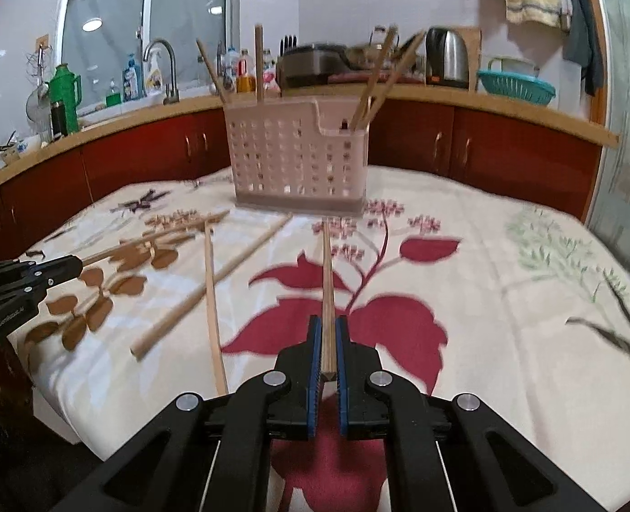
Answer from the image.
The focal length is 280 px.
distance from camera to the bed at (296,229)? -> I don't see any bed in this image.
Say how far pixel (525,209) is from the kettle at (448,60). -> 58.0 cm
Locate a pink perforated utensil holder and estimate the distance from the camera (centimetres). -> (299,157), 32.3 cm
In this picture, how far from the camera is pixel (301,464)? -> 11.1 cm
Work out how far pixel (299,372) is from the camera's viewpoint. -> 8.4 cm
